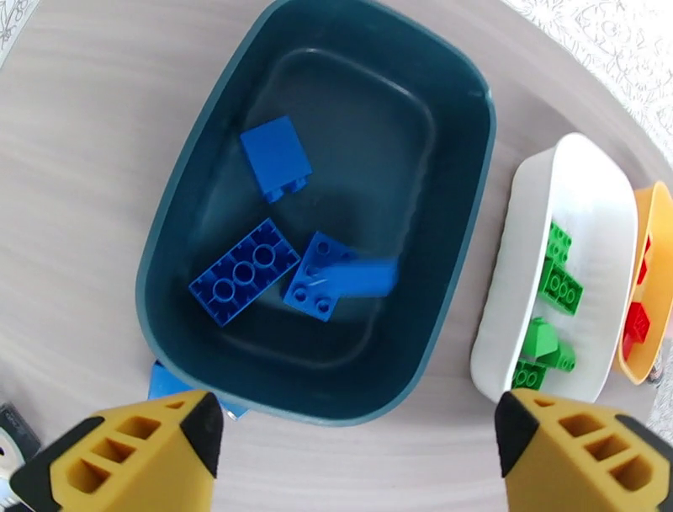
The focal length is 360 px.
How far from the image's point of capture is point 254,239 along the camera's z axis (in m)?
0.209

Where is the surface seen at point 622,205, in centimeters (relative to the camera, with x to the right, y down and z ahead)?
(27.8, -4.4, 26.8)

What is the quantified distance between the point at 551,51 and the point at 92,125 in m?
0.487

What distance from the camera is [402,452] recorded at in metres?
0.263

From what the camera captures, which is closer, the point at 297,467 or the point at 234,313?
the point at 234,313

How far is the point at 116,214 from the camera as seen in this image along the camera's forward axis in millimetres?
197

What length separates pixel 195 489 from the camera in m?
0.069

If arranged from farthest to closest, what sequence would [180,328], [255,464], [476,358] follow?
[476,358] > [255,464] > [180,328]

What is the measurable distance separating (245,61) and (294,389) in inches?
7.47

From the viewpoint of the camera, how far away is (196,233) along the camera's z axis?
211mm

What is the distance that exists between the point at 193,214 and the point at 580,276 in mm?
361

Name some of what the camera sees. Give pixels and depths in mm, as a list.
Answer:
- teal tub [467,169]: 219 mm

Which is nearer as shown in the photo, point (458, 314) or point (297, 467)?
point (297, 467)

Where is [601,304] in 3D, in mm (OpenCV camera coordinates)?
(259, 55, 282)

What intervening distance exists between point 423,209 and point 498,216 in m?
0.086

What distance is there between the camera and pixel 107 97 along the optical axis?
0.625 feet

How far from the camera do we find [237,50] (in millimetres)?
161

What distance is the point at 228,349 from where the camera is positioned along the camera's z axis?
0.210 m
